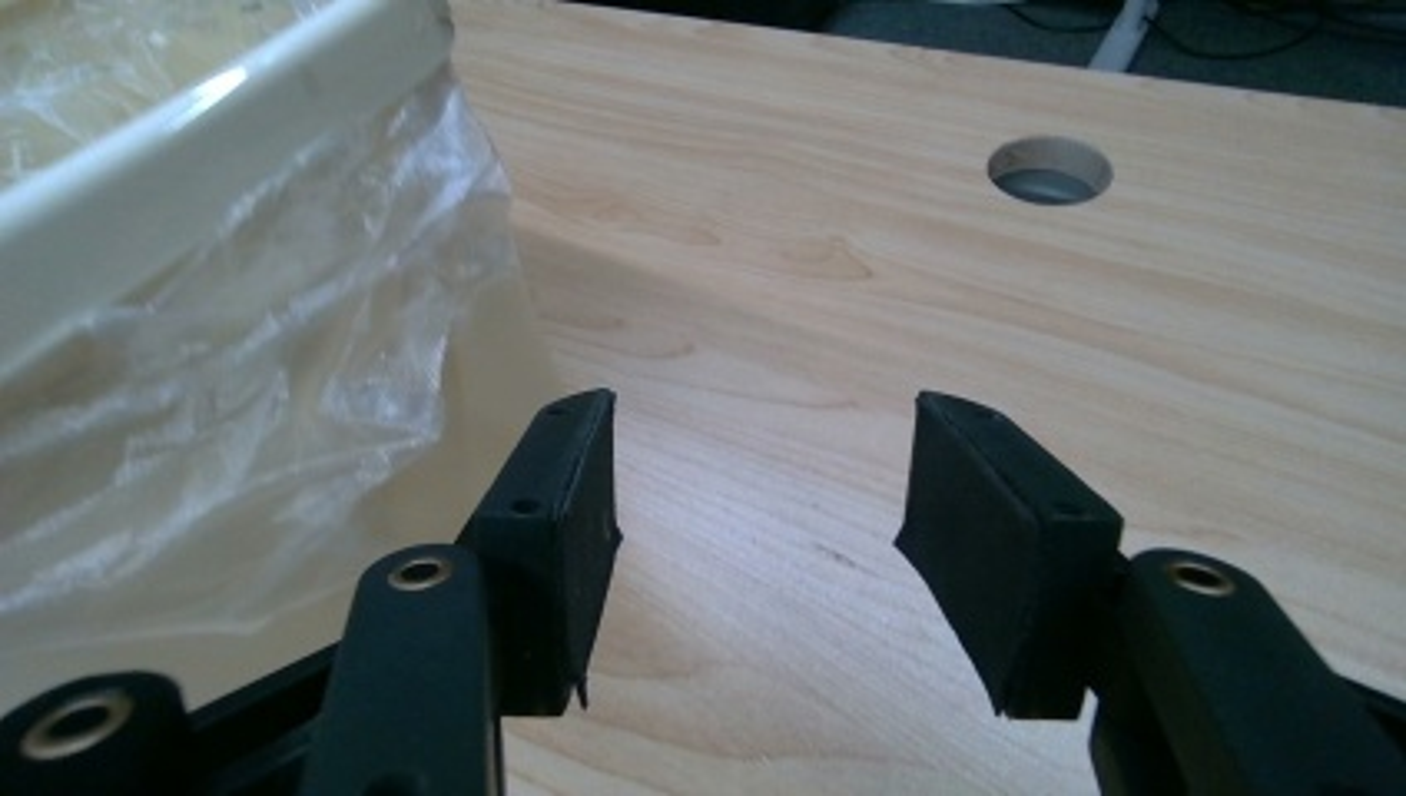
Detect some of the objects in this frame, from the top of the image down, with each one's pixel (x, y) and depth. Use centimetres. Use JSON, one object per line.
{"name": "white plastic trash bin", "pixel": [266, 330], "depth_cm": 12.1}
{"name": "clear plastic bag", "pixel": [197, 482], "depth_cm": 12.1}

